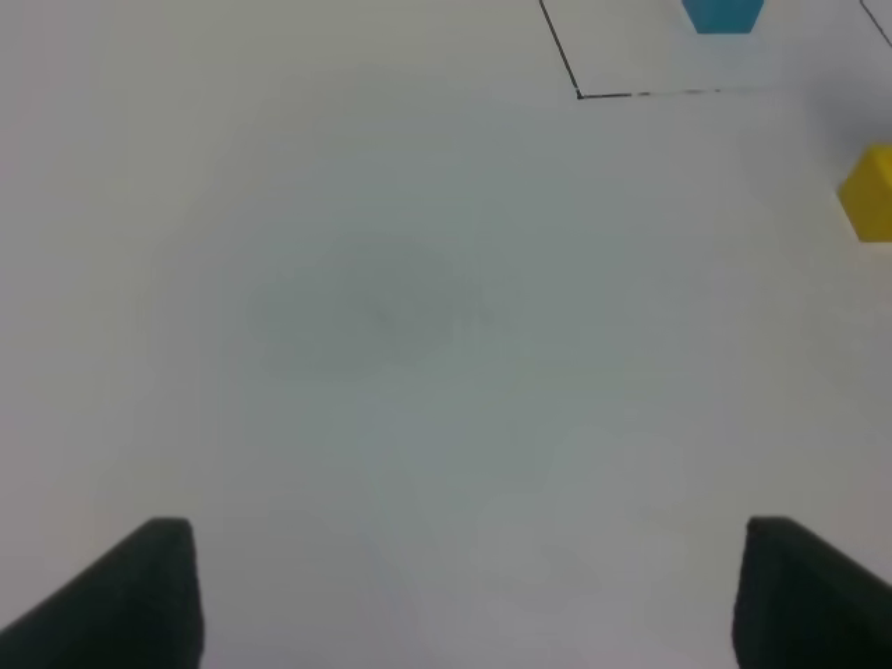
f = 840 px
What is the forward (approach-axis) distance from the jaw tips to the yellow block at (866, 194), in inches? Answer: 14.2 inches
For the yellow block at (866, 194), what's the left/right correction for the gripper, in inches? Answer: 8.9 inches to the right
